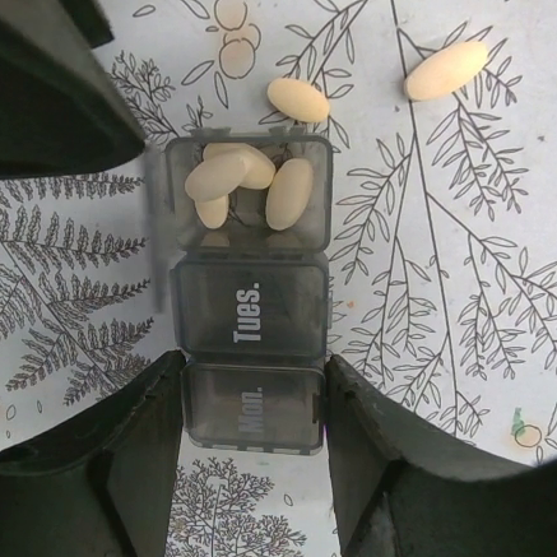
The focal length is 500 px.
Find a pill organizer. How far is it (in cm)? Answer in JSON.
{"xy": [247, 283], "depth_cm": 12.1}
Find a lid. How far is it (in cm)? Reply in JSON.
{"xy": [245, 409], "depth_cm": 13.5}
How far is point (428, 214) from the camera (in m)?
0.133
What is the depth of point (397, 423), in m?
0.091
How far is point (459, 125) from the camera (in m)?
0.124
